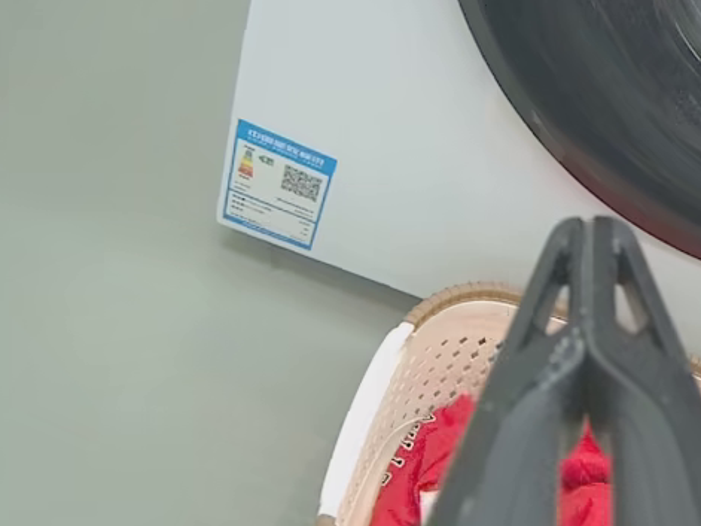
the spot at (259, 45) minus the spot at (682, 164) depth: 0.084 m
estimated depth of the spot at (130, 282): 0.593 m
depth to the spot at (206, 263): 0.617 m
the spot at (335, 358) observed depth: 0.590 m
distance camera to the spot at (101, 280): 0.589 m
